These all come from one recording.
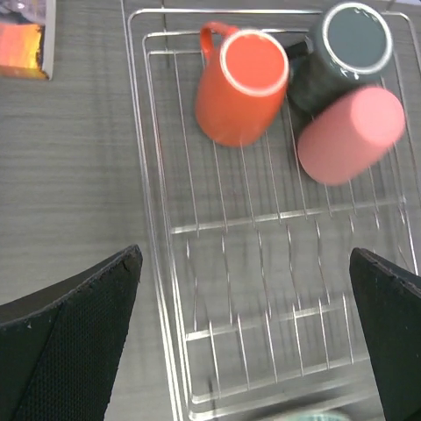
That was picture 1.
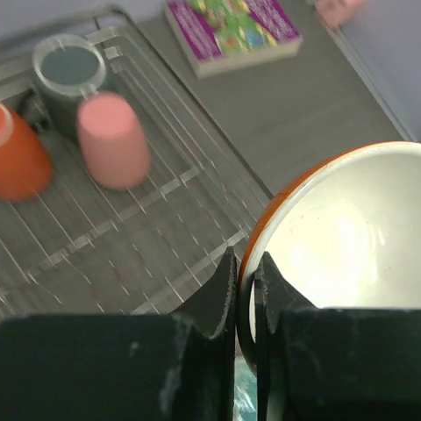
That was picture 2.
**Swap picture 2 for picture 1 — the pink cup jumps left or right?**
Right.

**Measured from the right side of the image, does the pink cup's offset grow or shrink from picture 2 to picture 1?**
Shrink.

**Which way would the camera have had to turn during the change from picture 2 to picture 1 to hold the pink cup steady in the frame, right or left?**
Right.

